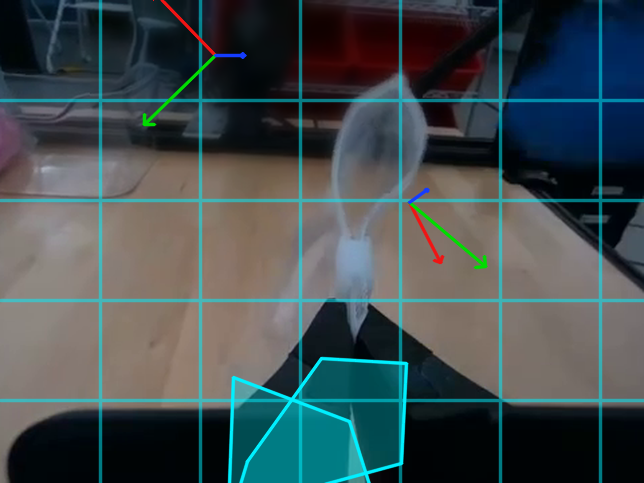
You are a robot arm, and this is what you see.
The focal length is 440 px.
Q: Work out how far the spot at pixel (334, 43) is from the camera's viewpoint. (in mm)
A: About 1827mm
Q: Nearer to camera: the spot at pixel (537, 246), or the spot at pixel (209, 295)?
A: The spot at pixel (209, 295)
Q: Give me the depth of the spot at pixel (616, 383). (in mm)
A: About 281mm
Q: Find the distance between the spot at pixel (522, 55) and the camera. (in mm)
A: About 549mm
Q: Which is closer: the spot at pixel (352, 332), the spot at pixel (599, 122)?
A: The spot at pixel (352, 332)
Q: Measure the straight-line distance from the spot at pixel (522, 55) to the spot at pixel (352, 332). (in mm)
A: About 580mm
